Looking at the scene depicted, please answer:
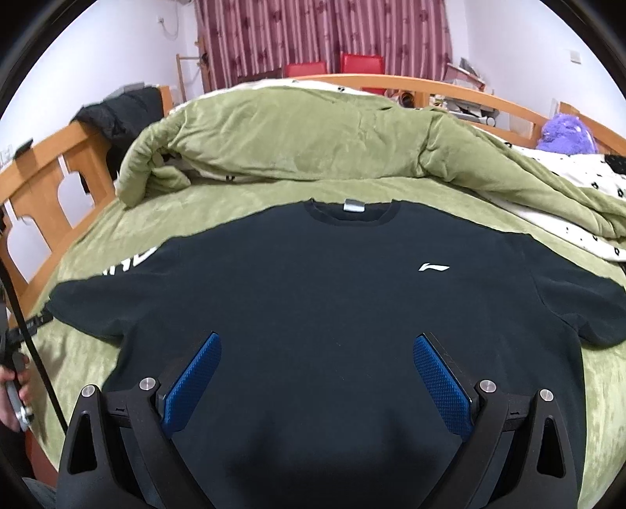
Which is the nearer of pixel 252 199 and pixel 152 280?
pixel 152 280

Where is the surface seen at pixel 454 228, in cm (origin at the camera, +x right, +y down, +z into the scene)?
(23.4, -6.6, 36.3)

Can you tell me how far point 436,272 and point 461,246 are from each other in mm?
84

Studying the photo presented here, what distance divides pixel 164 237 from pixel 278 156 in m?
0.318

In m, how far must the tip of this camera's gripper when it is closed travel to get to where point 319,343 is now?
0.117

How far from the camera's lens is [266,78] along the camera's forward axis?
1.615 m

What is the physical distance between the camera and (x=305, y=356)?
0.228 m

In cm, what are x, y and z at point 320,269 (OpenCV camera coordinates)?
(0.3, 0.3, 31.5)

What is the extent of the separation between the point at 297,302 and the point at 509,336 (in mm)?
262

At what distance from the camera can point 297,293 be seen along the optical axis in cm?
28.9

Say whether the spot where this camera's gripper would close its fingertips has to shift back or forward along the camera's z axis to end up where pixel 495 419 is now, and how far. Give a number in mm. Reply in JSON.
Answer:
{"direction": "back", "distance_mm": 80}

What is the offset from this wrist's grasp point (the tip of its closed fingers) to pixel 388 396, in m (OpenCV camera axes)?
(0.064, 0.082, 0.063)

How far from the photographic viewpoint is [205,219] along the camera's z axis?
0.456m

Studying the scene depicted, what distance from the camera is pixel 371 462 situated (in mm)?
147

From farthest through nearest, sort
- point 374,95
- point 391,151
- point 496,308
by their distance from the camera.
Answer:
point 374,95
point 391,151
point 496,308

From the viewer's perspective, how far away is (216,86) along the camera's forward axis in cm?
169.5

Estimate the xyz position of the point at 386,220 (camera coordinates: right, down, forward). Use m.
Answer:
(0.112, -0.076, 0.382)

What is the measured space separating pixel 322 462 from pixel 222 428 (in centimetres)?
9.4

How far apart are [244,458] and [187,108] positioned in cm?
75.1

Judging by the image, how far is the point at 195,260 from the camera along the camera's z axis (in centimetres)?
34.4

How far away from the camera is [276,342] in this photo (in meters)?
0.241

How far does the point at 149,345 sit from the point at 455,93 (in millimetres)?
1156

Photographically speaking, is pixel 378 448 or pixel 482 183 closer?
pixel 378 448

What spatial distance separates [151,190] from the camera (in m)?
0.613

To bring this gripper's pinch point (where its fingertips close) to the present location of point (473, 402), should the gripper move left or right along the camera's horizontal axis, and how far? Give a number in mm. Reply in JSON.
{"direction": "right", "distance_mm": 52}

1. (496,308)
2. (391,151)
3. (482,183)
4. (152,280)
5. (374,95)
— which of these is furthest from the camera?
(374,95)
